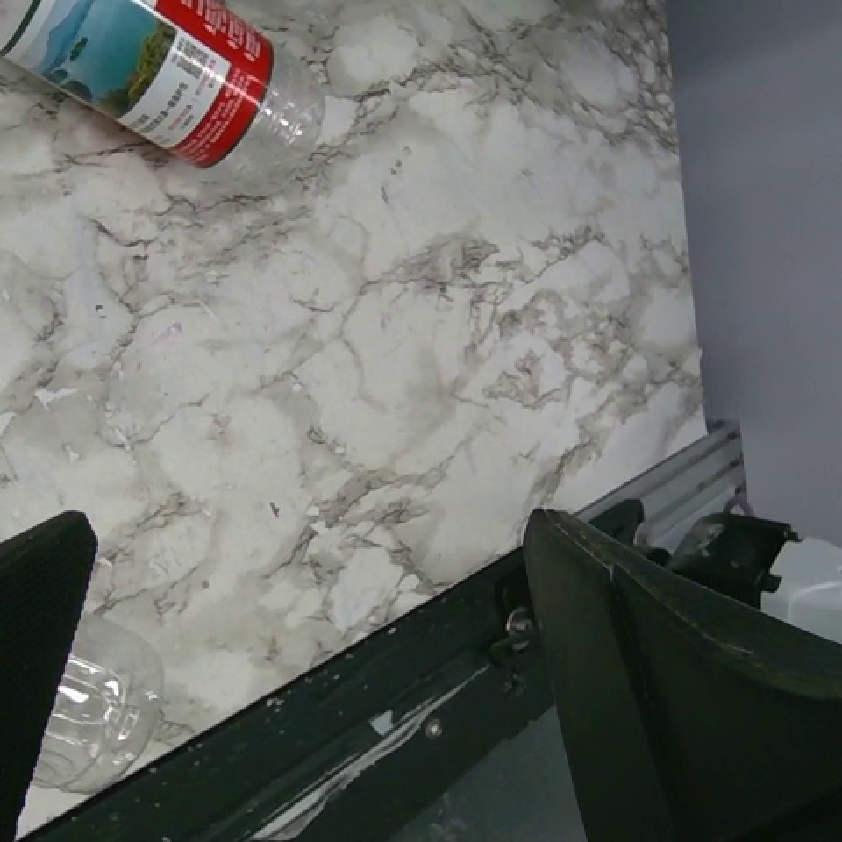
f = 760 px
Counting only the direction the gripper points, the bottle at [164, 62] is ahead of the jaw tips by 21.3cm.
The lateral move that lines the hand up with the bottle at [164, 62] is 6.0cm to the left.
